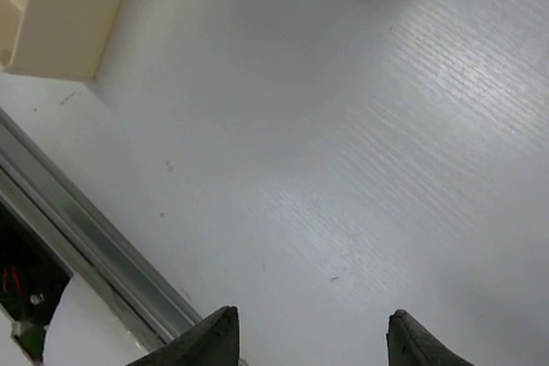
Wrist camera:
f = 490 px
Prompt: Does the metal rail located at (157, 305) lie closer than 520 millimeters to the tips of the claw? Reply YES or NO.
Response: YES

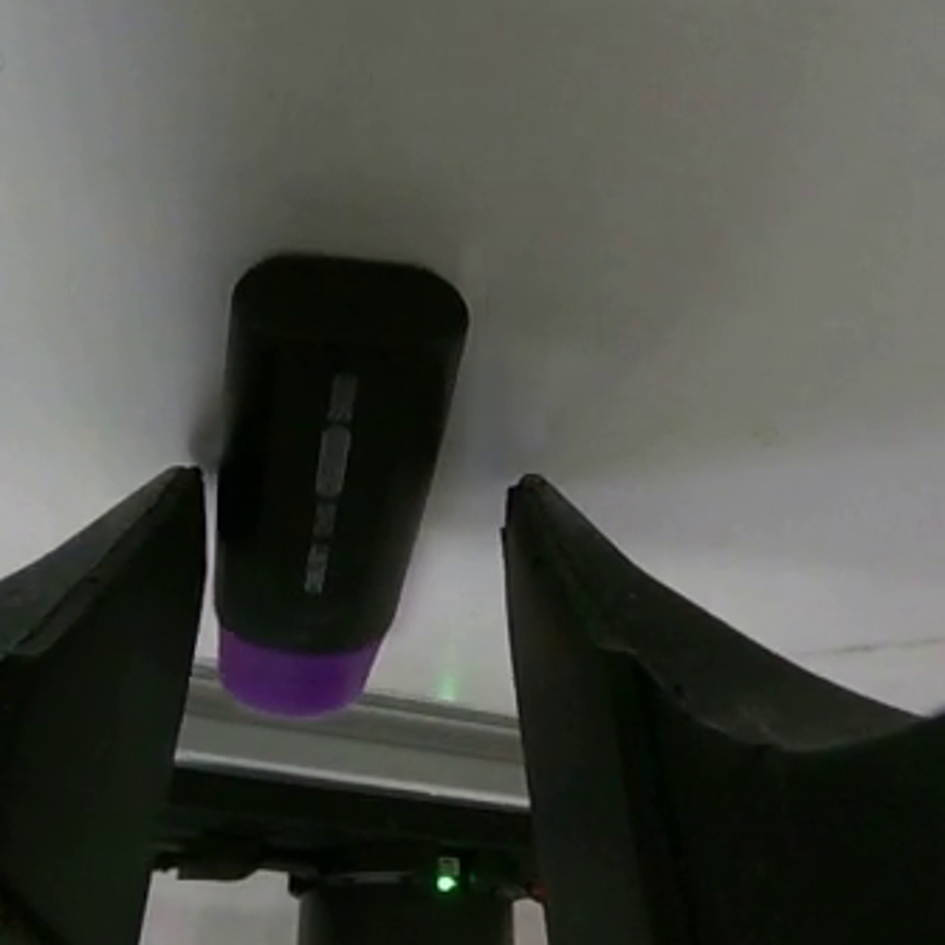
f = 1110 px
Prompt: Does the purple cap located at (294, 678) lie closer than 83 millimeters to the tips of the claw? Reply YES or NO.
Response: YES

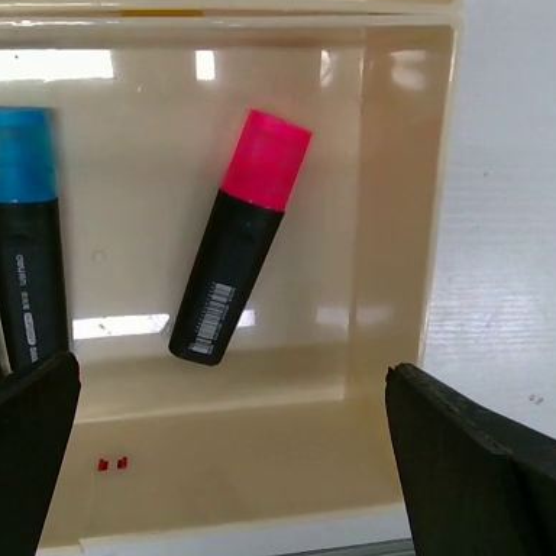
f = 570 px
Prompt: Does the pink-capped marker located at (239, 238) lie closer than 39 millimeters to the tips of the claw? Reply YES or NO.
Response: NO

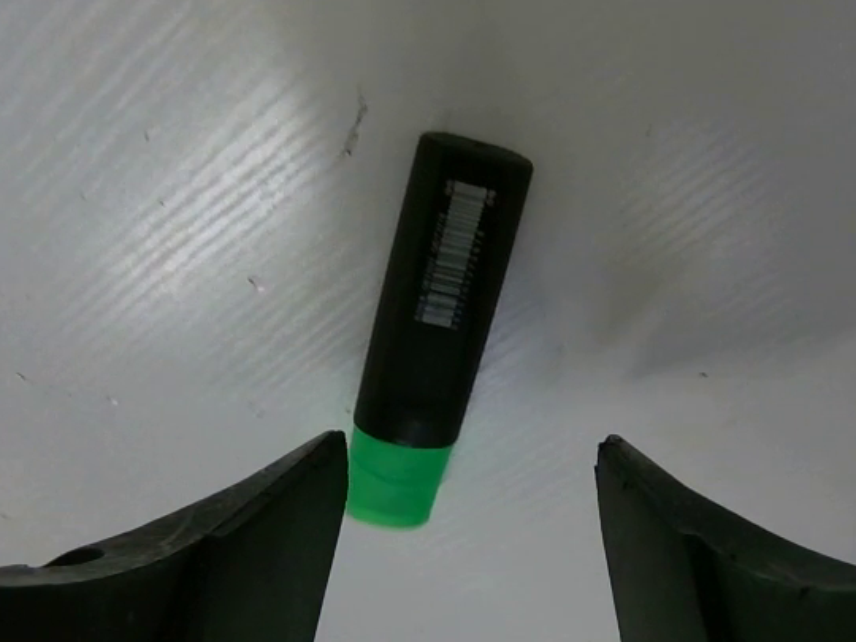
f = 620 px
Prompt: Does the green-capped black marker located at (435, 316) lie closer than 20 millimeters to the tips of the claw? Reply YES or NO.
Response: NO

